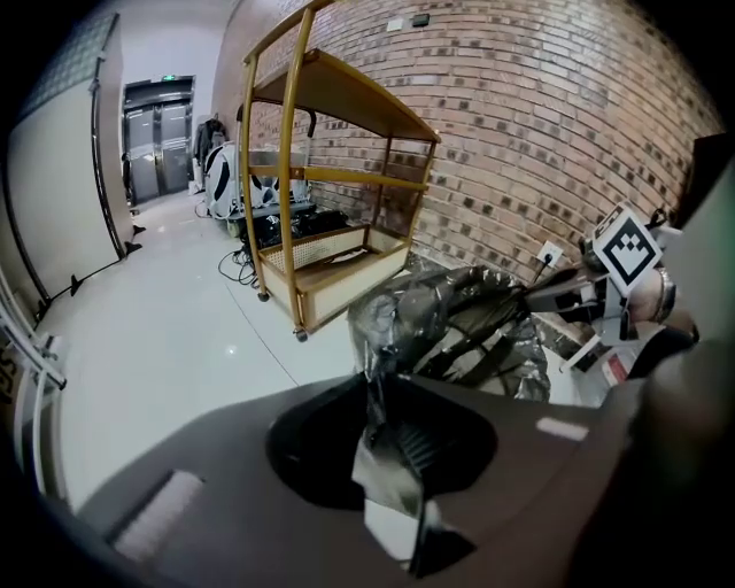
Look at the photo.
1. How far from the camera would you say the spot at pixel (386, 234) is? Report lengths in inches.
36 inches
2. How far from the camera would you say the spot at pixel (363, 269) is? Report lengths in inches.
23 inches
3. How far from the camera would you say the spot at pixel (268, 387) is? Report lengths in inches.
15 inches
4. How far from the camera would you say the spot at pixel (241, 361) is? Report lengths in inches.
16 inches
